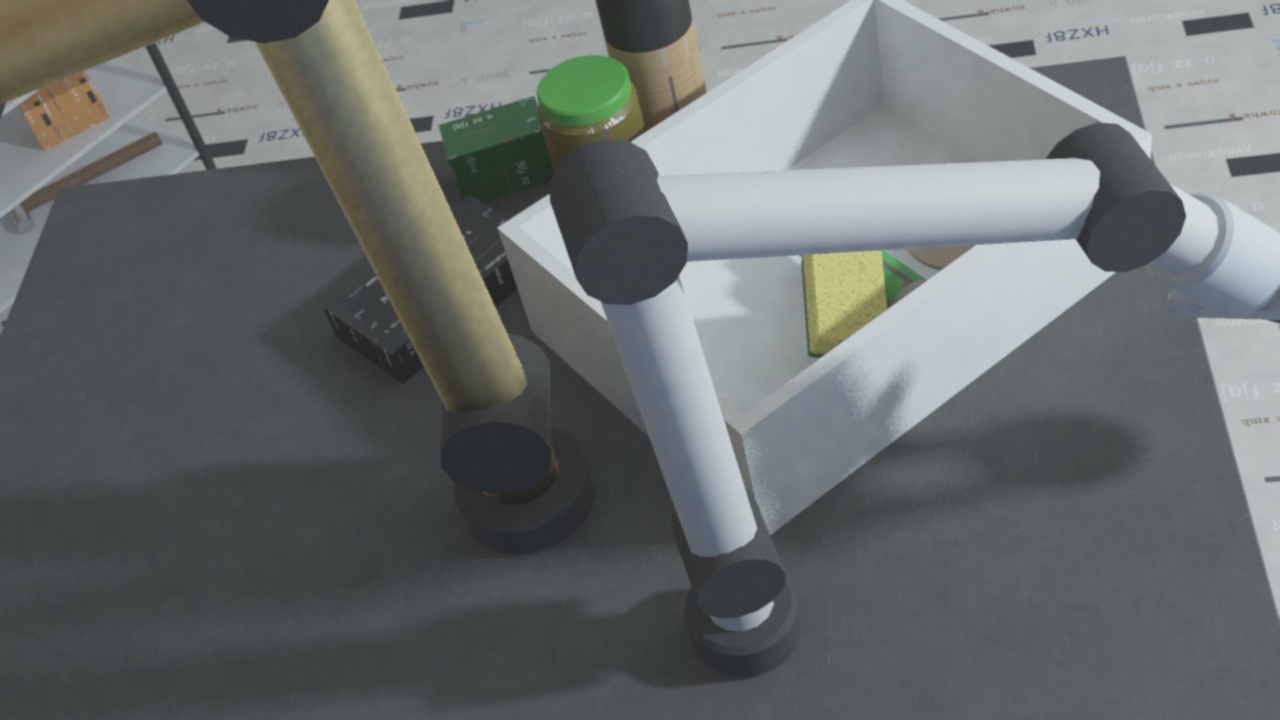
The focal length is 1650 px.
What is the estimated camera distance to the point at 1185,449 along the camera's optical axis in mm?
1174

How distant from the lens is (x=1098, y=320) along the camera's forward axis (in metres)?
1.270

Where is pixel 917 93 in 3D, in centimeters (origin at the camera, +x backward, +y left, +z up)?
(-142.8, -24.1, 23.1)

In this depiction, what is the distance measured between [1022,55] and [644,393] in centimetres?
204.5

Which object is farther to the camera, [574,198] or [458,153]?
[458,153]

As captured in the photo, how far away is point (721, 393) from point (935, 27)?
35.6 cm

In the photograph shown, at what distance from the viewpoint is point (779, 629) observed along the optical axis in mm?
1094

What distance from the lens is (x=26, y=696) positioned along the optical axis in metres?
1.214

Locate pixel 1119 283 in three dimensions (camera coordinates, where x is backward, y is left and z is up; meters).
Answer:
(-1.292, -0.376, 0.060)

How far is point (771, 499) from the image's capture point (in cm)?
116.7

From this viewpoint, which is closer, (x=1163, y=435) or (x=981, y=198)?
(x=981, y=198)

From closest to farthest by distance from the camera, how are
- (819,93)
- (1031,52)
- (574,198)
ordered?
(574,198) → (819,93) → (1031,52)

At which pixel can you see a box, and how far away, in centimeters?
(497, 150), 146.0 centimeters

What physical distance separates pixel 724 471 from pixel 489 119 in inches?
23.64

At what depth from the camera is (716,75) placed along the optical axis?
2.905 metres

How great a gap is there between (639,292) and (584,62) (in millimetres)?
556

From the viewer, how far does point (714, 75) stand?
290.6cm

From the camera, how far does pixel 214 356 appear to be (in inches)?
56.09
